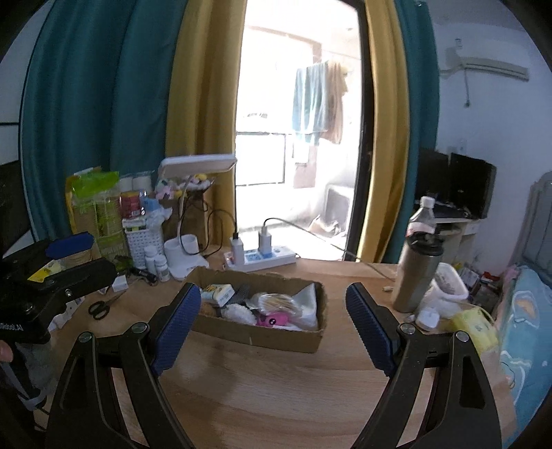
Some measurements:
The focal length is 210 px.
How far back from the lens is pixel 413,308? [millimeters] 361 mm
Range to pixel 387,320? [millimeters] 77 mm
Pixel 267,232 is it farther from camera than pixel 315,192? No
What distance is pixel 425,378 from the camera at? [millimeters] 213 mm
